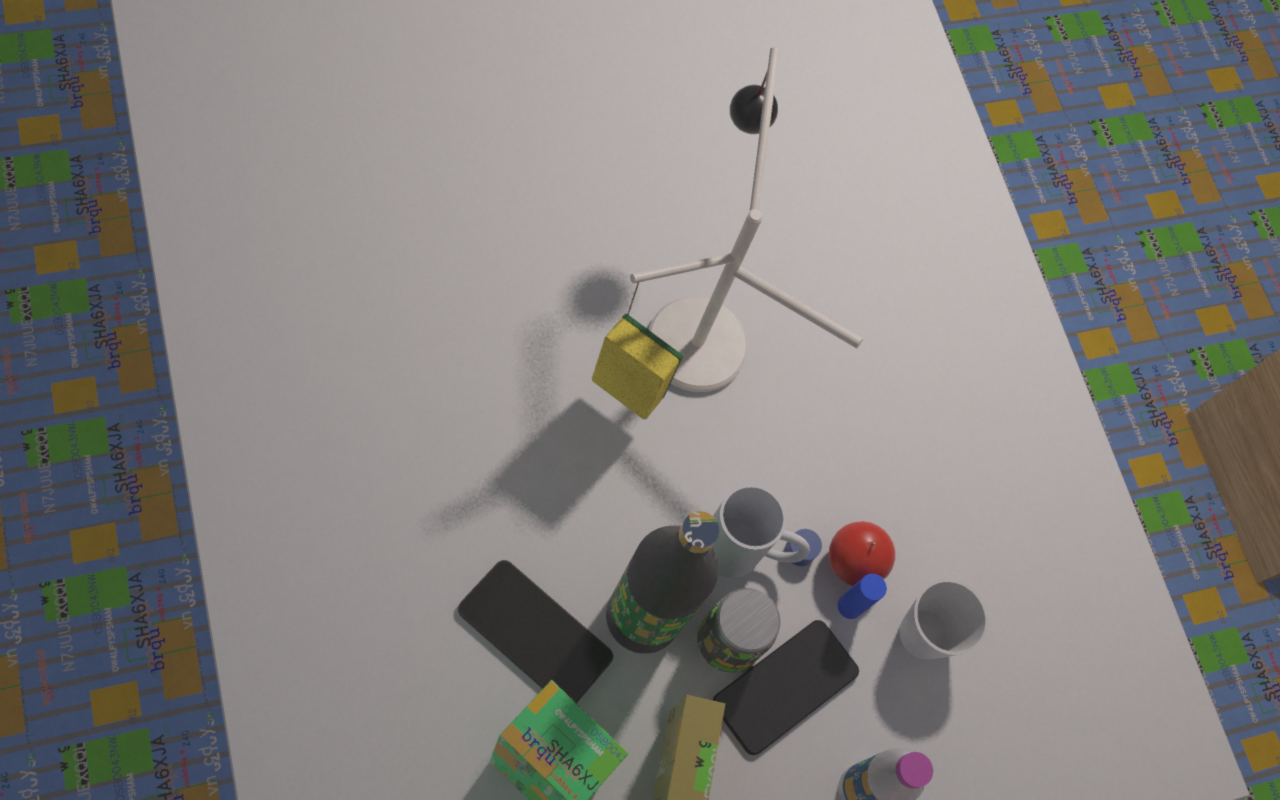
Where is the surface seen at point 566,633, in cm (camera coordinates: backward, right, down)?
(-134.7, -7.2, 22.9)

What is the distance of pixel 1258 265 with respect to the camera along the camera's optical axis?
8.851 feet

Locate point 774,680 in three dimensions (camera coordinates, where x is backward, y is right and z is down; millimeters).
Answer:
(-1361, 133, 277)

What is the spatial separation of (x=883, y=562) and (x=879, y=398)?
0.693 ft

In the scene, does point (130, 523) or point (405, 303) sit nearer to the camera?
point (405, 303)

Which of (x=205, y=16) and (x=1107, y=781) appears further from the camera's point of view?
(x=205, y=16)

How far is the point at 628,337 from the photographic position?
1.314 meters

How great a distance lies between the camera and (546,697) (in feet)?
3.813

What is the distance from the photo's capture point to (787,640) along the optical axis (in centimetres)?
138.0

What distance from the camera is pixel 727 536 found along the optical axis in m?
1.308

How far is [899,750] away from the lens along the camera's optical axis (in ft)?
4.071

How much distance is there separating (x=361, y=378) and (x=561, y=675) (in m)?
0.370

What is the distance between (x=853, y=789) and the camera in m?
1.292

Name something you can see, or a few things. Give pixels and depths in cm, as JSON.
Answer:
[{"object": "mug", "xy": [752, 527], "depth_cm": 141.7}, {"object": "box", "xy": [556, 749], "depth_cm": 114.7}]

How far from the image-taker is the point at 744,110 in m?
1.325

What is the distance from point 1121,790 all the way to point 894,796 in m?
0.303

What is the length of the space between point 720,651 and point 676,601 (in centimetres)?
14.9

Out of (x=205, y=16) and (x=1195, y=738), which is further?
(x=205, y=16)
